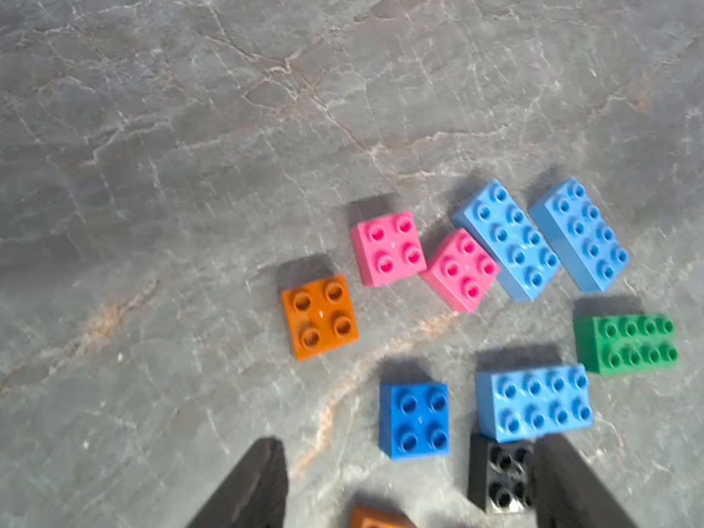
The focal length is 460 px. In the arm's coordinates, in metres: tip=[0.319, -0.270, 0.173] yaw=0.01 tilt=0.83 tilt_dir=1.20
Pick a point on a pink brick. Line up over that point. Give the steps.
Pink brick: pixel (389, 247)
Where the gripper would land: (286, 395)
Gap right in the picture ≈ 0.045 m
Gap up in the picture ≈ 0.069 m
Picture right, in the arm's axes = (cos(yaw), sin(yaw)) = (cos(0.01), sin(0.01)) = (1.000, 0.010)
Picture up, in the arm's axes = (-sin(yaw), cos(yaw)) = (-0.010, 1.000)
Move = gap right * picture right + gap up * picture up = 0.045 * (1.000, 0.010) + 0.069 * (-0.010, 1.000) = (0.044, 0.069) m
Goal = tip + move = (0.319, -0.270) + (0.044, 0.069) = (0.363, -0.201) m
Length of the move = sqrt(0.044^2 + 0.069^2) = 0.082 m
Already lined up (within 0.02 m)? 0.082 >= 0.02, so no
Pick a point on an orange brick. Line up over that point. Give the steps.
Orange brick: pixel (320, 310)
Where the gripper would land: (286, 395)
Gap right in the picture ≈ 0.010 m
Gap up in the picture ≈ 0.037 m
Picture right, in the arm's axes = (cos(yaw), sin(yaw)) = (cos(0.01), sin(0.01)) = (1.000, 0.010)
Picture up, in the arm's axes = (-sin(yaw), cos(yaw)) = (-0.010, 1.000)
Move = gap right * picture right + gap up * picture up = 0.010 * (1.000, 0.010) + 0.037 * (-0.010, 1.000) = (0.010, 0.037) m
Goal = tip + move = (0.319, -0.270) + (0.010, 0.037) = (0.329, -0.233) m
Length of the move = sqrt(0.010^2 + 0.037^2) = 0.038 m
Already lined up (within 0.02 m)? 0.038 >= 0.02, so no
